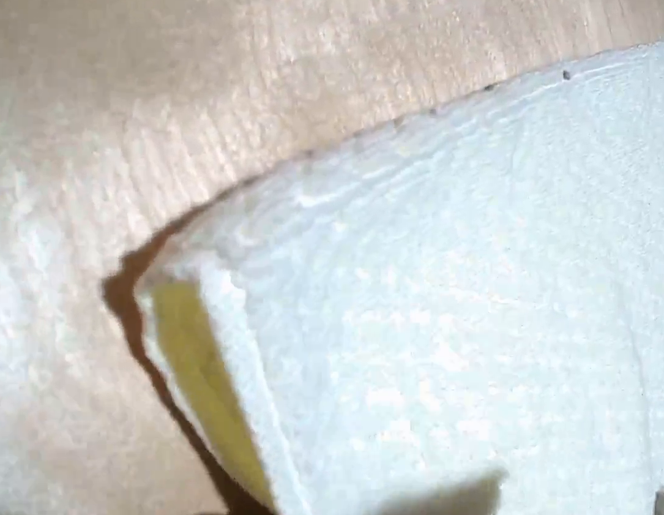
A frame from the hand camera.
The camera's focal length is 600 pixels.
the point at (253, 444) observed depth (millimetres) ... 92
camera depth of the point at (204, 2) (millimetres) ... 118
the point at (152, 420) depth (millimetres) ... 100
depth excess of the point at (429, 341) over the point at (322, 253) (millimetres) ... 24
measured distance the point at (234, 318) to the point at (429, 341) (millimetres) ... 55
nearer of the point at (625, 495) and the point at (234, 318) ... point at (234, 318)
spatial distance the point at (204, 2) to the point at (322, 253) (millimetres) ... 54
